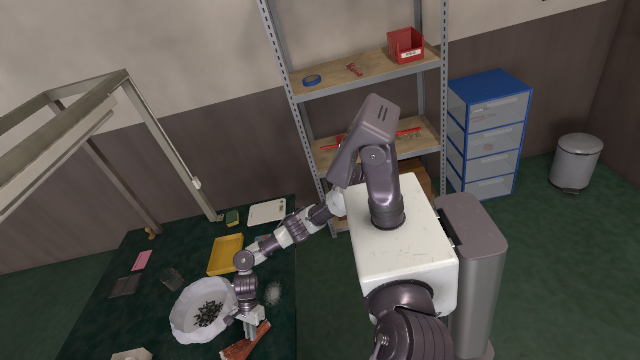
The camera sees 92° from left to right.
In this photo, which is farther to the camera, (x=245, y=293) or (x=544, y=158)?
(x=544, y=158)

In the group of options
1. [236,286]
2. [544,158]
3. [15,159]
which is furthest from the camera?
[544,158]

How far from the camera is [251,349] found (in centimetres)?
118.3

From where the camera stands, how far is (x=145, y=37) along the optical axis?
1.933m

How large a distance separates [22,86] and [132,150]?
29.05 inches

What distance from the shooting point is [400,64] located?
5.736ft

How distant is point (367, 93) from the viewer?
225.1 centimetres

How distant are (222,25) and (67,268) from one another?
2800 mm

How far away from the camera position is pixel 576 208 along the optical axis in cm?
219.6

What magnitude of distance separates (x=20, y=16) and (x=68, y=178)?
1213 millimetres

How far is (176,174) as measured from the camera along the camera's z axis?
2572 mm

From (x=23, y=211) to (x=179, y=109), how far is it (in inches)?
71.34

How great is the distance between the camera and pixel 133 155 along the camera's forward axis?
2.436m

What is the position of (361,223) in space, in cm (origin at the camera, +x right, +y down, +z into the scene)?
(8.4, 8.8, 62.9)

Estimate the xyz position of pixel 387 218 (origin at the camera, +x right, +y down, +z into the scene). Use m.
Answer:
(0.126, 0.072, 0.581)

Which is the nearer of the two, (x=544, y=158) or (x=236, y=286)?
(x=236, y=286)

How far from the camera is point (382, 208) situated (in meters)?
0.568

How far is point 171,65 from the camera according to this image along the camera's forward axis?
6.708 ft

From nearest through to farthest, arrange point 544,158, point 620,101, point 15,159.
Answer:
point 15,159 < point 620,101 < point 544,158

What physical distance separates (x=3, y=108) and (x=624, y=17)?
419.2 centimetres

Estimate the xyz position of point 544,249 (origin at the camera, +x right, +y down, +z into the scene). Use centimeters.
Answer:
(145.6, 45.1, 201.9)

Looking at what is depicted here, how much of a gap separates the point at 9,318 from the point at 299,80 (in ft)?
10.524

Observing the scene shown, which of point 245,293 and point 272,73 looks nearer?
point 245,293
